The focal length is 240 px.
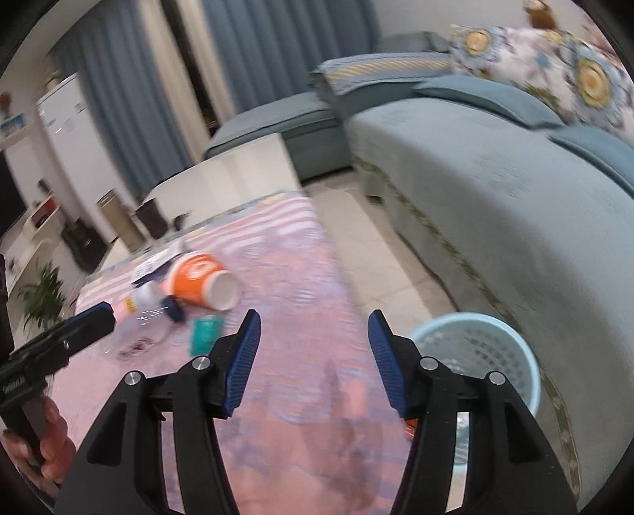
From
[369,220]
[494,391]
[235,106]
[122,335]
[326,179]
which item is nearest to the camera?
[494,391]

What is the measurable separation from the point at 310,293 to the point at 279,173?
43.1 cm

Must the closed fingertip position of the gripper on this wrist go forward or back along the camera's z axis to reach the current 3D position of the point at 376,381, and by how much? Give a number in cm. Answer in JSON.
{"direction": "forward", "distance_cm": 7.4}

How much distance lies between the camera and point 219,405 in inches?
2.39

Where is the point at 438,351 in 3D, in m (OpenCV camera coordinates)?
(0.243, 0.187, 0.418)

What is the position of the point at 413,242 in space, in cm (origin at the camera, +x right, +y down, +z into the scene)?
(32.0, -5.0, 75.9)

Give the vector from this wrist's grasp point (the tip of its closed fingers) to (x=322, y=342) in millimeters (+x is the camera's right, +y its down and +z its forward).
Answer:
(5, 52, 116)

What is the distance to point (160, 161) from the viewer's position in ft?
6.23

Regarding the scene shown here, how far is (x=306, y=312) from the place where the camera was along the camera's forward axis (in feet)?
0.91

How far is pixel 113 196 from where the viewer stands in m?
0.46

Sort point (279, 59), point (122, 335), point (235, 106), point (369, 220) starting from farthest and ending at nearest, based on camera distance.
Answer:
point (235, 106) → point (279, 59) → point (369, 220) → point (122, 335)

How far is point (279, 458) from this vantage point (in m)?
0.16

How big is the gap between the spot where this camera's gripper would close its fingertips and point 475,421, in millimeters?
93

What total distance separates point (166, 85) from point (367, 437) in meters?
2.53

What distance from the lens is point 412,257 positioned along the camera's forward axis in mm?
811

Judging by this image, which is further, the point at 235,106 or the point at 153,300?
the point at 235,106

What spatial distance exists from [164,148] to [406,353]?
2.53 meters

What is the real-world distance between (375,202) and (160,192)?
0.99 metres

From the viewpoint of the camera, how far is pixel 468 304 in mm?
522

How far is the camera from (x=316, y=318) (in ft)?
0.88

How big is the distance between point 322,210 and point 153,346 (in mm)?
979

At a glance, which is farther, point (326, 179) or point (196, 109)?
point (196, 109)

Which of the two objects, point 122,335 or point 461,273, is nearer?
point 122,335

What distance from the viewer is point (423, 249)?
701 mm

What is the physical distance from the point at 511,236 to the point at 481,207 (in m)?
0.09

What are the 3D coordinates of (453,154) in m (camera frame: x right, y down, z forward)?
(0.303, -0.229, 0.446)

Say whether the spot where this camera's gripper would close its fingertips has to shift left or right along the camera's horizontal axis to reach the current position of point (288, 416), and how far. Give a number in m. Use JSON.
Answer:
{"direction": "left", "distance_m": 0.028}
